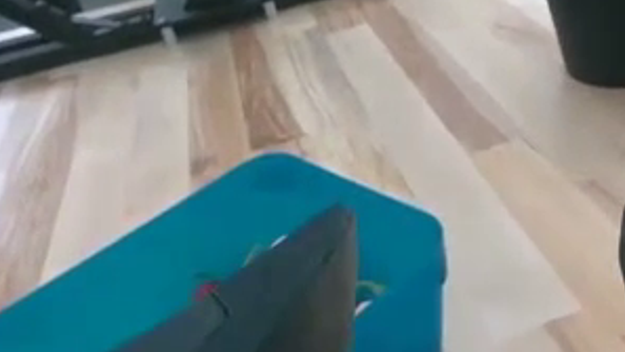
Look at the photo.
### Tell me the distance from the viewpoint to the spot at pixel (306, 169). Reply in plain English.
The z-distance from the camera to the spot at pixel (306, 169) is 35.0 centimetres.

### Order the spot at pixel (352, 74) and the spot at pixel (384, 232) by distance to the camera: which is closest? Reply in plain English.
Of the spot at pixel (352, 74) and the spot at pixel (384, 232), the camera is closer to the spot at pixel (384, 232).

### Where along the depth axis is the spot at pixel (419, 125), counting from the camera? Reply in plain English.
Looking through the camera, the spot at pixel (419, 125) is about 47.6 centimetres away.

